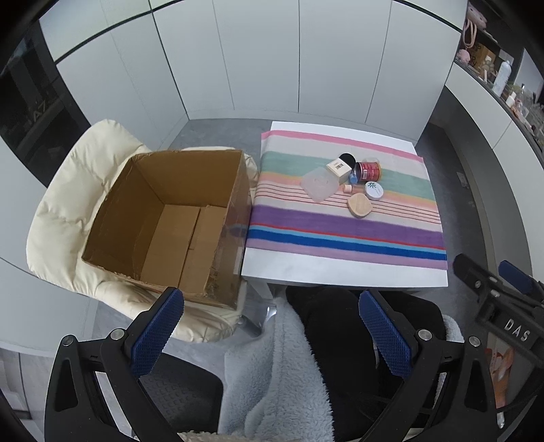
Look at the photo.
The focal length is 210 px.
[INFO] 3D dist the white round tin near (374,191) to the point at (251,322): 59 centimetres
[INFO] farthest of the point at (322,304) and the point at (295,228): The point at (295,228)
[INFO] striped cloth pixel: (340,231)
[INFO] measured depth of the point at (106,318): 82 centimetres
